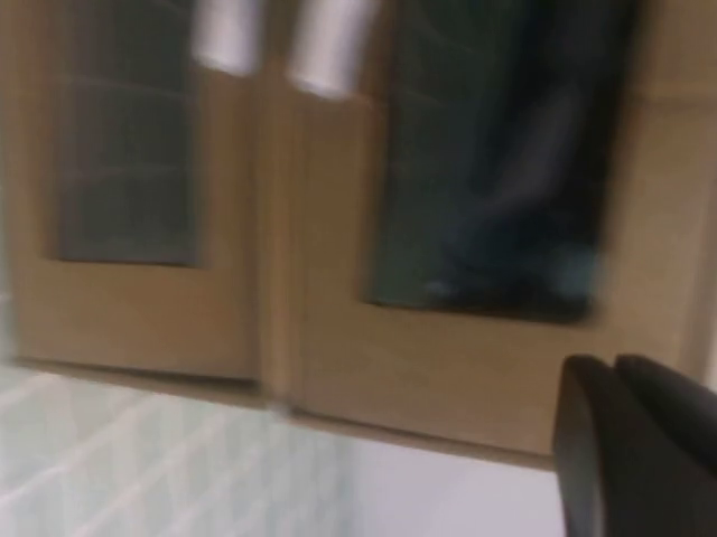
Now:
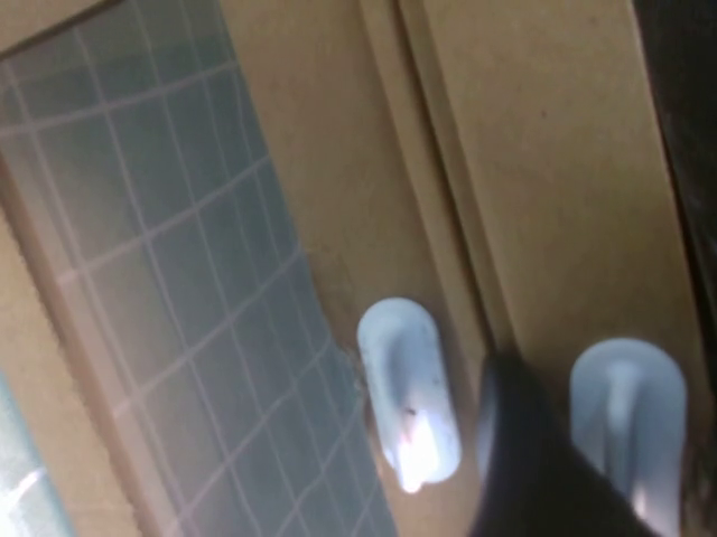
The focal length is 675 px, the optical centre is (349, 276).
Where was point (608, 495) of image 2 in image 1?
on the gripper
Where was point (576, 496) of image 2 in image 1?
on the gripper
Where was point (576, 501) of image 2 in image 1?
on the gripper
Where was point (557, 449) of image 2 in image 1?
on the gripper
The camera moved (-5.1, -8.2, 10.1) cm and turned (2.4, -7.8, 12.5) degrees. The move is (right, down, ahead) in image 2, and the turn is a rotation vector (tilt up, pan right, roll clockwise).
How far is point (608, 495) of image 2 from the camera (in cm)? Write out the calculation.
Match in image 1: it moves with the camera, so can't triangulate
Depth ≈ 7.2 cm
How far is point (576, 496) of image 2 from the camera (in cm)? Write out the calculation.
Match in image 1: it moves with the camera, so can't triangulate
Depth ≈ 7.2 cm
